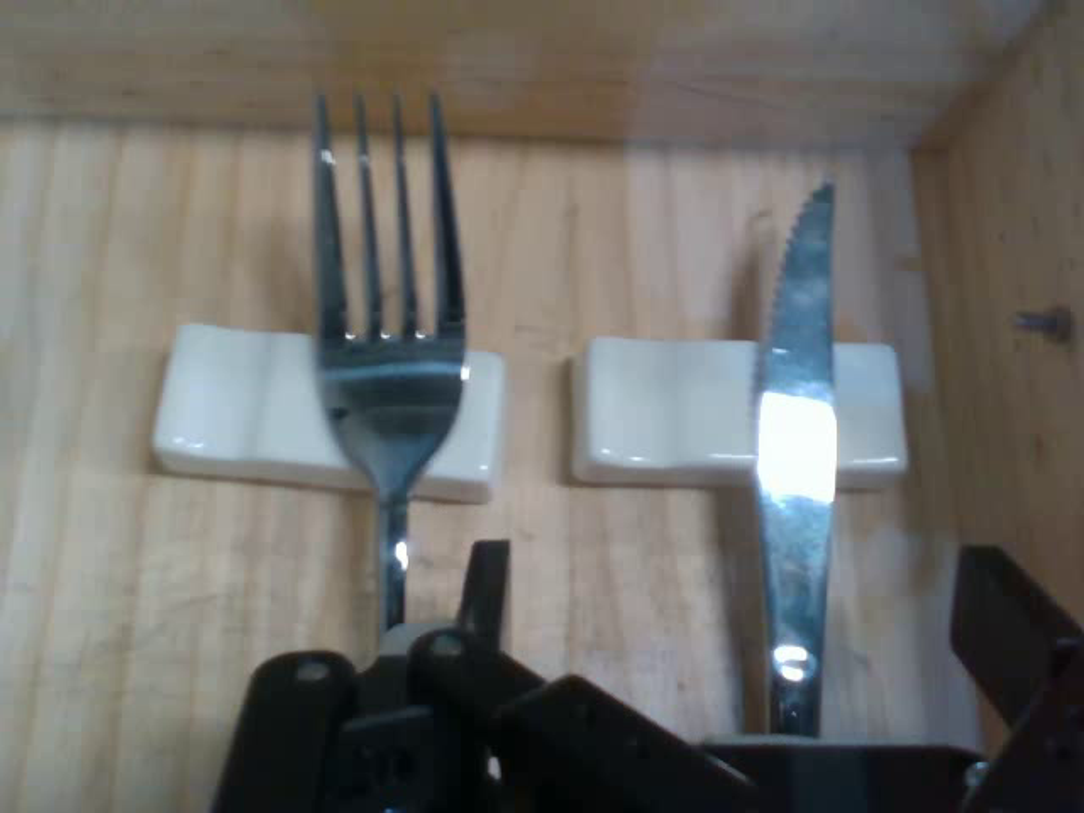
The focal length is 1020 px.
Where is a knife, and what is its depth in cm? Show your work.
Position in the image: (796, 442)
Opposite edges: (757, 459), (837, 459)
Apparent size = 837 - 757 = 80 px
Real size ~ 1.7 cm
Distance from the camera = focal length * real size / apparent size = 1020 * 1.7 / 80 = 21.7 cm
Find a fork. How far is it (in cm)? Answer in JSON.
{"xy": [390, 339], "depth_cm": 22.4}
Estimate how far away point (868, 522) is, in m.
0.24
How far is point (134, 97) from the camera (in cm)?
25.1
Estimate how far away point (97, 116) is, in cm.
25.9
